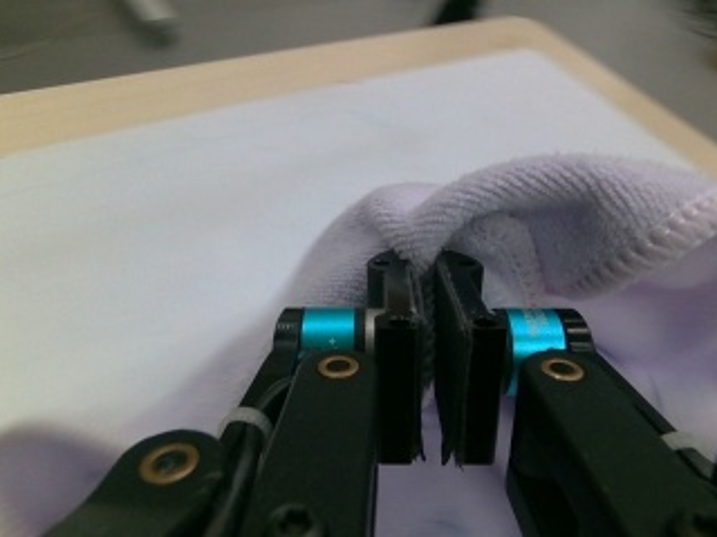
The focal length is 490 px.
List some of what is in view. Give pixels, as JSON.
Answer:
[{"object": "towel", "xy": [581, 211]}]

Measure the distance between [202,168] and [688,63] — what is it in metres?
2.65

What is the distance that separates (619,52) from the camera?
2.06m

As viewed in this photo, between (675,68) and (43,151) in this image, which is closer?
(43,151)

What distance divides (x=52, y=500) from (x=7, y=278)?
8.7 cm

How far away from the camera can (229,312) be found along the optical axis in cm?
19.5

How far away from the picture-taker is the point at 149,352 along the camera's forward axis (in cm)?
17.8

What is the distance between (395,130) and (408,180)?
1.75 inches

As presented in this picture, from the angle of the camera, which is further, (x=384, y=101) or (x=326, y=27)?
(x=326, y=27)

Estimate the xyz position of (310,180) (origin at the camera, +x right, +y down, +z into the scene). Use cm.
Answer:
(-2.5, -4.6, 25.3)

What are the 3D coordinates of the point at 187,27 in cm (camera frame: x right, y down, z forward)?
(-53.0, -74.7, 151.4)

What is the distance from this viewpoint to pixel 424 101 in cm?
32.6

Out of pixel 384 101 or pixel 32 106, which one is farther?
pixel 384 101

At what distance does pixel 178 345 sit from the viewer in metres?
0.18

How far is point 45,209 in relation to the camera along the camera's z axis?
0.21 m

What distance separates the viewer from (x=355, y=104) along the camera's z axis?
30.6 cm

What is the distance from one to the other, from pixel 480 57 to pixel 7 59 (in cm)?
135.4

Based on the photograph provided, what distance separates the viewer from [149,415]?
16.5cm
